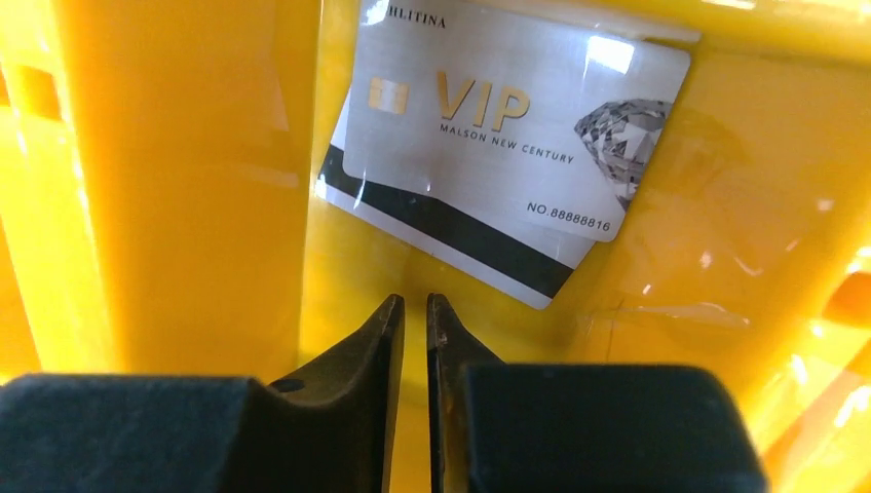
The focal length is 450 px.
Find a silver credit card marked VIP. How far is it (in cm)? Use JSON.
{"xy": [513, 123], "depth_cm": 11.8}
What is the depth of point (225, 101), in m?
0.097
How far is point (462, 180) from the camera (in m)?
0.128
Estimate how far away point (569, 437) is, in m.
0.031
